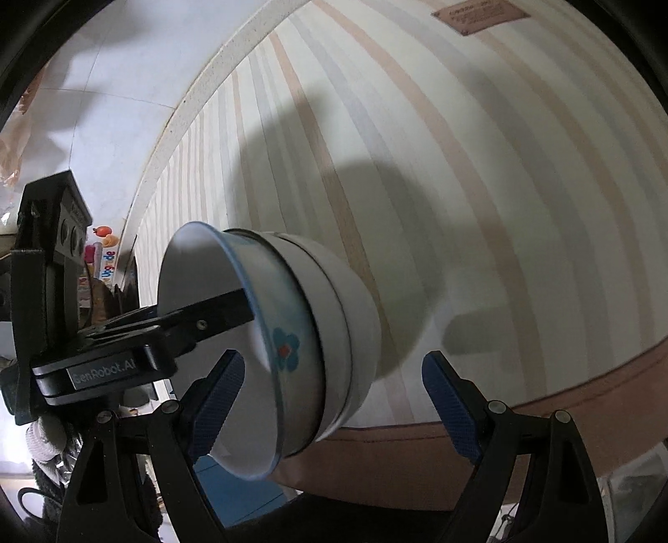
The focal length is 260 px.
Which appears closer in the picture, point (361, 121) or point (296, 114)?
point (361, 121)

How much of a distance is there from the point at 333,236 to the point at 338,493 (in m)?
0.227

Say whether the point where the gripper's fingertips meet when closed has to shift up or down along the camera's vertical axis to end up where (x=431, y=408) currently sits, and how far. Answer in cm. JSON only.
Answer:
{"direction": "down", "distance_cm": 3.9}

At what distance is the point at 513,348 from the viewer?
0.359 ft

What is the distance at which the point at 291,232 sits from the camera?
0.645 ft

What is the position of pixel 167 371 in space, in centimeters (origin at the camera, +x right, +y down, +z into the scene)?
(-6.8, 3.6, 8.7)

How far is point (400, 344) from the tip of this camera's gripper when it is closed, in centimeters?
4.5

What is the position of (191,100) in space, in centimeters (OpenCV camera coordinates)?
(-23.2, -30.5, 29.3)

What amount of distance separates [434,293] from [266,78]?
289 mm

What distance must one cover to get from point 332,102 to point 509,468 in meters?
0.237

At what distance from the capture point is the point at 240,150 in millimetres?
241

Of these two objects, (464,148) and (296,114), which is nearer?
(464,148)

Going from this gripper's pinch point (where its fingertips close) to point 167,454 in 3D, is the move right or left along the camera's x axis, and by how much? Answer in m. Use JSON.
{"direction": "left", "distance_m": 0.045}

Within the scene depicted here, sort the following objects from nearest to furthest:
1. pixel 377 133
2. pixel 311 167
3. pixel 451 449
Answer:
pixel 451 449 < pixel 377 133 < pixel 311 167

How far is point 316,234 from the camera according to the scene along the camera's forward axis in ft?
0.600

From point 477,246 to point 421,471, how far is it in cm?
15.3

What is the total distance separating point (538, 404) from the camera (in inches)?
3.82

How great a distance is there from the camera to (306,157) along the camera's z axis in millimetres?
186

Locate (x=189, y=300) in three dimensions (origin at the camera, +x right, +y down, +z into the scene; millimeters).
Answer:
(-99, 10, 159)

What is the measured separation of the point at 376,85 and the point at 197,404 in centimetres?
21.7

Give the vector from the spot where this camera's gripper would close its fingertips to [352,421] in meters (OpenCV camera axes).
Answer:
(0.014, 0.064, 0.041)

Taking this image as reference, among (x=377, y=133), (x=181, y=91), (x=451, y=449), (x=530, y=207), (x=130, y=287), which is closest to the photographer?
(x=530, y=207)

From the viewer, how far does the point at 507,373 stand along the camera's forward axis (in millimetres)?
111

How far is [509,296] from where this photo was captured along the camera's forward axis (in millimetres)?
111

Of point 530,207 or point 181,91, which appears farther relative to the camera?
point 181,91

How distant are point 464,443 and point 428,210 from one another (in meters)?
0.119

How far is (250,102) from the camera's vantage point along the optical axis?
235 mm
